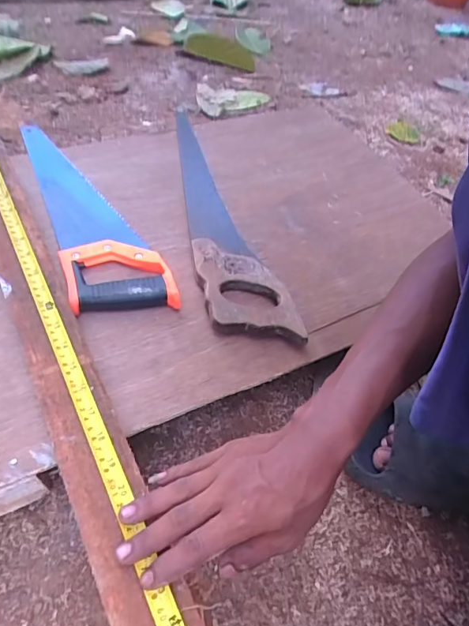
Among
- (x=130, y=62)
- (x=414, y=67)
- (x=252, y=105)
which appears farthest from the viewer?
(x=414, y=67)

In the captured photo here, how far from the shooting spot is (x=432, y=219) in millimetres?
679

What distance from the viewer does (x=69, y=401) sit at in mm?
408

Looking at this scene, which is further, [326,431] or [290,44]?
[290,44]

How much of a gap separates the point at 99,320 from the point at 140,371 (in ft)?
0.268

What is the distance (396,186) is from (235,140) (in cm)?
28.1

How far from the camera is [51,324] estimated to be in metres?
0.449

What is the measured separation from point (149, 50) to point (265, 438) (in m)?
1.258

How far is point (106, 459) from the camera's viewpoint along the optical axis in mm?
382

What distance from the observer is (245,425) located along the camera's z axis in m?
0.528

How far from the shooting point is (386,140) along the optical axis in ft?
3.267

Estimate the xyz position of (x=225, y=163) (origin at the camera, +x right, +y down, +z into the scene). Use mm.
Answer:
(-15, -242, 724)

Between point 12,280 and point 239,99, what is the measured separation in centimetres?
77.7

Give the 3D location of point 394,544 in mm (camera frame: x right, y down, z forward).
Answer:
(162, 235, 465)

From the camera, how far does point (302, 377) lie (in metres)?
0.570

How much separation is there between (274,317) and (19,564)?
1.138 feet

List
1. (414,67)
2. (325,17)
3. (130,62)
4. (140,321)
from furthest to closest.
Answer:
(325,17) > (414,67) > (130,62) > (140,321)

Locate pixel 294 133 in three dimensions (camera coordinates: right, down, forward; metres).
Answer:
(0.109, -0.324, 0.807)

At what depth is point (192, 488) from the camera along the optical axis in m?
0.364

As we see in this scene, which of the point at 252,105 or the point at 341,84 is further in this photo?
the point at 341,84

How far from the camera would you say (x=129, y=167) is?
2.274 feet

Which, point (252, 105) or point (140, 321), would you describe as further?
point (252, 105)

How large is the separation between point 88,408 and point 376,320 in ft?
0.905
